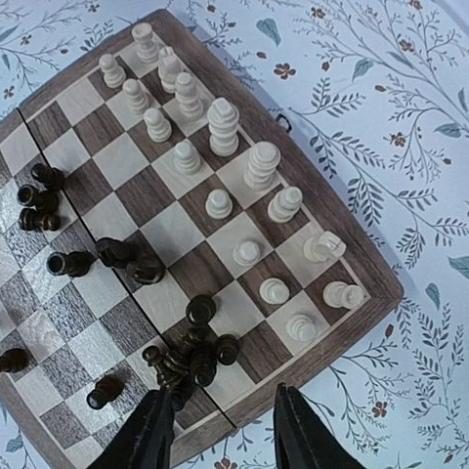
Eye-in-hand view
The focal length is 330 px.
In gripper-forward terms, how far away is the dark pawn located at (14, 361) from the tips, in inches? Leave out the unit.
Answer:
2.8
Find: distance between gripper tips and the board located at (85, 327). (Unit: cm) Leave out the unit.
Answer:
13.7
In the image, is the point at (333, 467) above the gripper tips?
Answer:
no
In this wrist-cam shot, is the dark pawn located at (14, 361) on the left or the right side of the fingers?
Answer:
left
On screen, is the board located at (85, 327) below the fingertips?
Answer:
no
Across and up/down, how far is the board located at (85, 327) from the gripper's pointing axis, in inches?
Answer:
left 3.4; down 2.1
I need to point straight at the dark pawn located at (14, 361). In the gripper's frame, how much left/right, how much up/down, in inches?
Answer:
left 5.5; down 2.8
